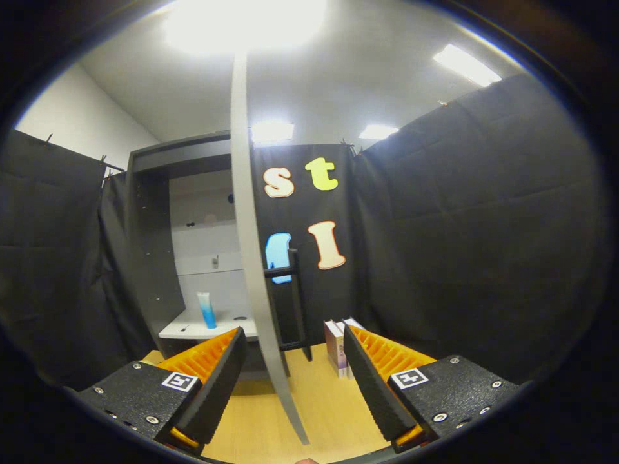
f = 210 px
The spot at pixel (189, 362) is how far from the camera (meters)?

It's roughly 0.078 m from the lens.

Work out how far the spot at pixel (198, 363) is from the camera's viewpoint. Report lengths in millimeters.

The camera is 81 mm from the spot at pixel (198, 363).

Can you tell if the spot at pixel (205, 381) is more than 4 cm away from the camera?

yes

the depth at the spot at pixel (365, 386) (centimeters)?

Looks like 8.0 cm.

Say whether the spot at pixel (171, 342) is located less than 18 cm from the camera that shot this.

no

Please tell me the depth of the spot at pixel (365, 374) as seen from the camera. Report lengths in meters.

0.085 m, roughly.

